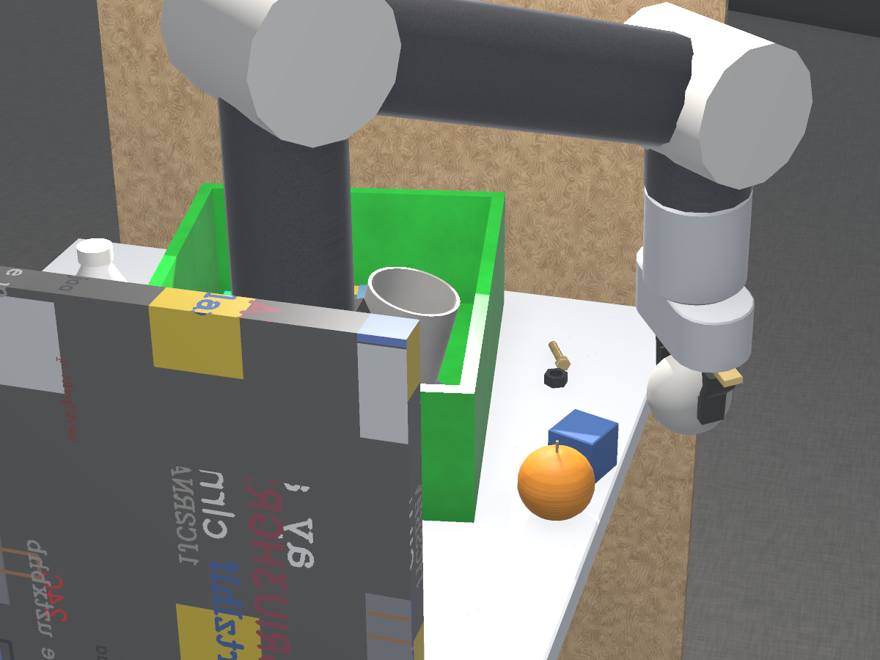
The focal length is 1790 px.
Work out which of the point at column 321, row 138 and the point at column 491, row 389 is closer to the camera. Reply in plain English.

The point at column 321, row 138 is closer to the camera.

Is distance camera to the bolt @ column 559, row 356 smaller than 10 ft? Reply YES or NO.

YES

Does the camera see the block @ column 589, row 439 at a greater distance than the point at column 446, row 42? Reply YES or NO.

YES

what's the gap in depth from the point at column 221, row 611 to the point at column 202, row 188
No need to be exact. Reply in plain English.

The point at column 202, row 188 is farther by 3 ft.

depth from camera for the point at column 487, row 204
No need to be exact. Reply in plain English.

Estimated at 6 ft.

Depth of the point at column 115, row 258 from the viewer? No need to be exact. Reply in plain English.

About 6 ft.

